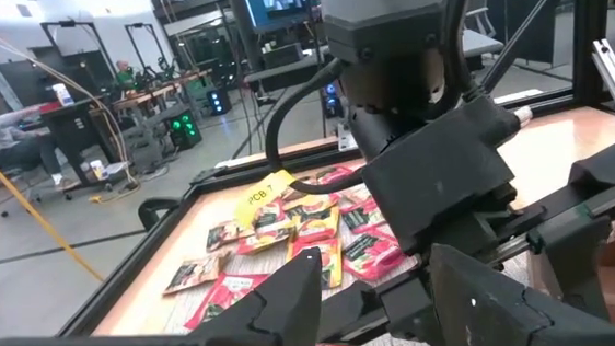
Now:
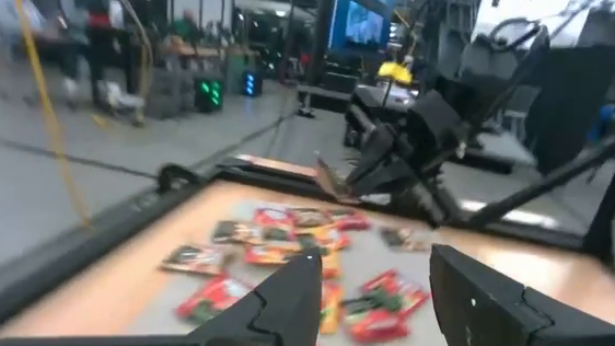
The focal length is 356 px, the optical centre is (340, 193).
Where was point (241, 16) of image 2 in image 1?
[180, 43]
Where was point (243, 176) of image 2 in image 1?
[220, 182]
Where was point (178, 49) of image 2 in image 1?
[135, 101]
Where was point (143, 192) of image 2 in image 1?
hidden
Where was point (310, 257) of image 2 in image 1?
on the gripper
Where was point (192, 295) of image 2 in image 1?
[196, 306]
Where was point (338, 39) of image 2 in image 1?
[260, 14]
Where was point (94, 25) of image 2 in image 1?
[49, 115]
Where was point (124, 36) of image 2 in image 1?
[82, 113]
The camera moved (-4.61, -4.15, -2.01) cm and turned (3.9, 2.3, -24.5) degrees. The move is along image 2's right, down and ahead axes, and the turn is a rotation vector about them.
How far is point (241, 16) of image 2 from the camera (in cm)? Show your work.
Same point in image 1: (180, 43)
Lens distortion: small
Without the rotation = (180, 43) rotated by (-3.9, -2.3, 24.5) degrees = (239, 14)
Parallax in x = 239 - 241 = -2 px, too small to triangulate
Depth: about 491.6 cm
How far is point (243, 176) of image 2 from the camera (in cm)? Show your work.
Same point in image 1: (220, 182)
Lens distortion: small
Without the rotation = (220, 182) rotated by (-3.9, -2.3, 24.5) degrees = (215, 153)
Parallax in x = 215 - 243 = -28 px
Pixels from centre = 215 - 340 = -125 px
Depth = (focal length * move right - pixels from centre * move ahead) / parallax = (356 * (-4.61) - (-125) * (-2.01)) / (-28) = (-1641.16 - 251.25) / (-28) = -1892.41 / (-28) = 67.6 cm
